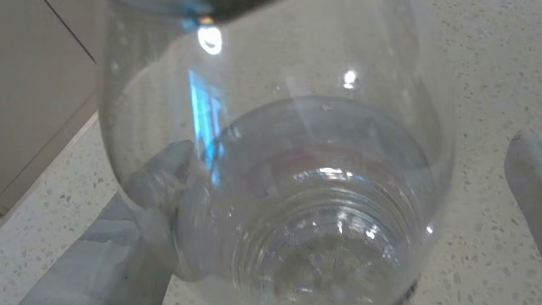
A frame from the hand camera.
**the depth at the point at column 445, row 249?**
~20.8 centimeters

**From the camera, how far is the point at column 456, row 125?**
~24.6 centimeters

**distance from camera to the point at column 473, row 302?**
~19.1 centimeters

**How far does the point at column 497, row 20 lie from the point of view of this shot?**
~28.4 centimeters

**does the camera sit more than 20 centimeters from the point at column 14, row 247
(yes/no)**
Yes

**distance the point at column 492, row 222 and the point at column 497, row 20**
~15.3 centimeters

